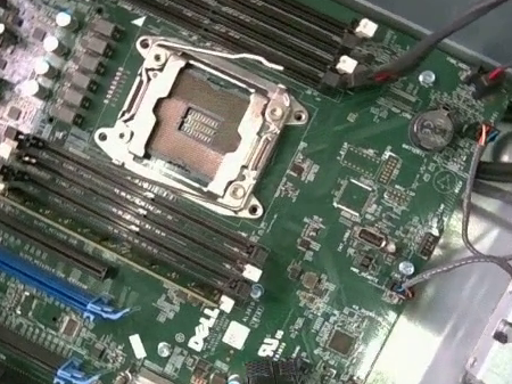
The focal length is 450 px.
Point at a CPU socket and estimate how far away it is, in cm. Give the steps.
Pixel: (200, 122)
Opposite edges: (134, 85), (272, 151)
Apparent size = √((272 - 134)² + (151 - 85)²) = 153 px
Physical size ≈ 8.4 cm
Distance from the camera = focal length · physical size / apparent size = 450 · 8.4 / 153 = 24.7 cm
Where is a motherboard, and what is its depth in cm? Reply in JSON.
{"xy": [153, 198], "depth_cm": 24.8}
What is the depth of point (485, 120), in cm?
23.7
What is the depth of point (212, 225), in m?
0.24
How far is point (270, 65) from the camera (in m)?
0.22
